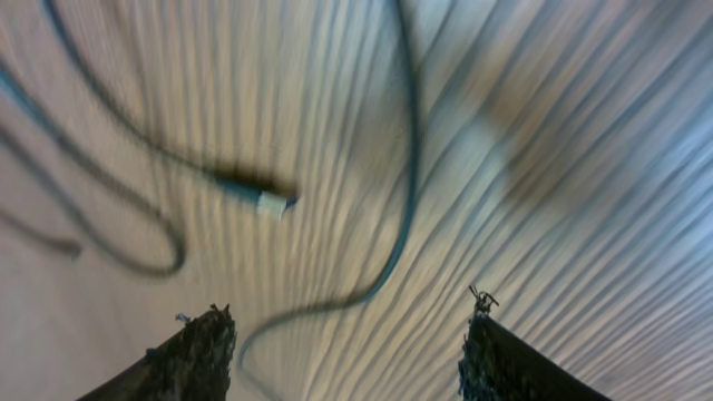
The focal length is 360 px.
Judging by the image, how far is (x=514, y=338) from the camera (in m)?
0.076

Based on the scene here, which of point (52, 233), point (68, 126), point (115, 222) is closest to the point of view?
point (68, 126)

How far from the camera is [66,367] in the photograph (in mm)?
580

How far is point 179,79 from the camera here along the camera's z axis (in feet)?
0.507

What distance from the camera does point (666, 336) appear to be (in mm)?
124

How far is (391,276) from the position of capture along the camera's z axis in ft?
0.543

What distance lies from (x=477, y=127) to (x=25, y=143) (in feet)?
0.983

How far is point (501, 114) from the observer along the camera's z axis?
0.107 meters

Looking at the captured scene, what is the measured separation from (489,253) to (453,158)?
0.041m

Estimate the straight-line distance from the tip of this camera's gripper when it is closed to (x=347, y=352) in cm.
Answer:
13.5

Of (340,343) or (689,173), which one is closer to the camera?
(689,173)

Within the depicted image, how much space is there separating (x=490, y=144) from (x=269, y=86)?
83 millimetres

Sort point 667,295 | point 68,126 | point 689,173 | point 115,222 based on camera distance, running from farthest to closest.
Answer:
point 115,222
point 68,126
point 667,295
point 689,173

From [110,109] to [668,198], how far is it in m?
0.236

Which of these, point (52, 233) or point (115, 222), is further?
point (52, 233)

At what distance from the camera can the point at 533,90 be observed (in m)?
0.100

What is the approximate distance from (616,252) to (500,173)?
45mm

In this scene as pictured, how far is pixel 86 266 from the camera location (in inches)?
13.09

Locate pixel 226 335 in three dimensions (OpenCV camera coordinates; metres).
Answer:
(-0.031, 0.034, 0.089)

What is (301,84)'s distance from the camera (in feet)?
0.429

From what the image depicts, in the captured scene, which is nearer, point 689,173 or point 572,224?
point 689,173

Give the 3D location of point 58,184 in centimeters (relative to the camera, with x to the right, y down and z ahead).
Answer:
(-21.6, -1.1, 26.2)

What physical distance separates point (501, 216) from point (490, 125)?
3.4cm

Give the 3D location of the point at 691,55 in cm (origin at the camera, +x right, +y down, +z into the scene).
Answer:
(7.8, -3.3, 8.3)

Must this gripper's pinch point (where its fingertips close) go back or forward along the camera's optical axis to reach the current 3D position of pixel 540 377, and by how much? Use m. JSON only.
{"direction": "back", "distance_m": 0.033}

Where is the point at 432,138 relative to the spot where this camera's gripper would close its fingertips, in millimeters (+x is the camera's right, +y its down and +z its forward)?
(27, -55, 26)

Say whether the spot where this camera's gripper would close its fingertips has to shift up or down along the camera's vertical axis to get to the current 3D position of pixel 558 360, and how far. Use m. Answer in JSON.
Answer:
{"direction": "down", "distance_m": 0.033}
